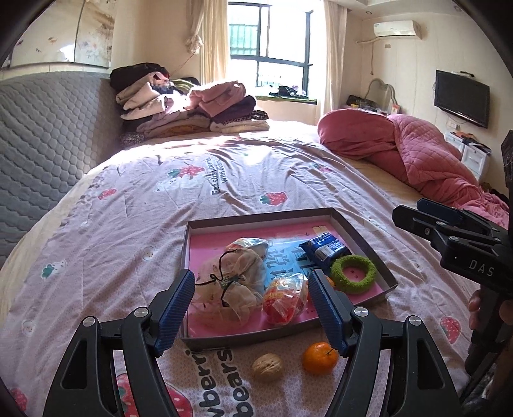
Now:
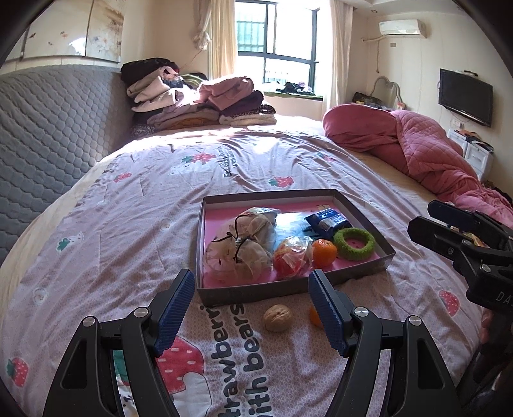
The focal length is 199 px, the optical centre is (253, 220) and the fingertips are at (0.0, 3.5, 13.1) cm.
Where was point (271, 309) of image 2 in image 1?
[260, 359]
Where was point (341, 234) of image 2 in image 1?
[339, 265]
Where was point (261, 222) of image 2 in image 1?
[249, 259]
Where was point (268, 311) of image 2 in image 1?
[257, 362]
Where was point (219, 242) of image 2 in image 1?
[202, 285]
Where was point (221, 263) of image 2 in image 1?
[206, 306]
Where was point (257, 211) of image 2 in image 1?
[245, 244]
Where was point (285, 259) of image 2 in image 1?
[276, 306]
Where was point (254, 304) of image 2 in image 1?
[243, 349]
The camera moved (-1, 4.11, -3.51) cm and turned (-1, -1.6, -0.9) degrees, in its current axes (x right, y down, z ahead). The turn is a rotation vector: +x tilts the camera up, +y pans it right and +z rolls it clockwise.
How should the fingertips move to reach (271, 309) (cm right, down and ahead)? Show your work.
Match in image 1: (260, 359)
Lens distortion: too large to triangulate
Depth ~ 20.4 cm
Right of the camera ~ 2.0 cm
Down from the camera ~ 9.9 cm
From the fingertips = (right, down, depth) - fingertips = (2.0, 9.9, 20.4) - (0.0, 3.5, 13.1) = (2.0, 6.4, 7.3) cm
Is that point where the fingertips would close? no
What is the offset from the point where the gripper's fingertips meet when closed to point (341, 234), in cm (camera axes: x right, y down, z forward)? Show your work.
Match in image 1: (339, 265)
Lens distortion: too large to triangulate
Depth ~ 30.7 cm
Right of the camera ~ 14.6 cm
Down from the camera ~ 2.5 cm
From the fingertips = (right, down, depth) - fingertips = (14.6, 2.5, 30.7) - (0.0, 3.5, 13.1) = (14.6, -1.0, 17.6) cm
Is that point where the fingertips would close? no
